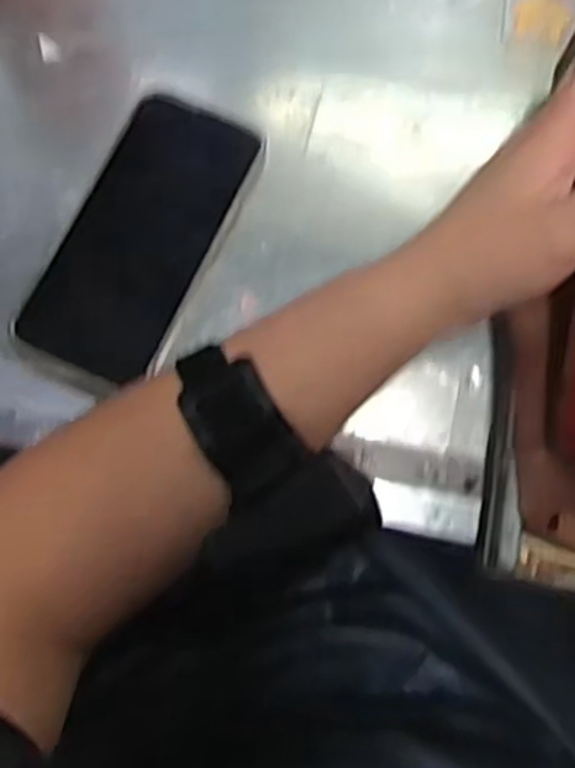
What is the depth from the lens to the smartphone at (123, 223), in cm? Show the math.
Opposite edges: (214, 112), (69, 374)
Real size parallel to the image plane ~ 15.2 cm
Size in the image = sqrt((214 - 69)**2 + (374 - 112)**2) = 299 px
Focal length ~ 850 px
Distance from the camera = focal length * real size / size in the image = 850 * 15.2 / 299 = 43.2 cm
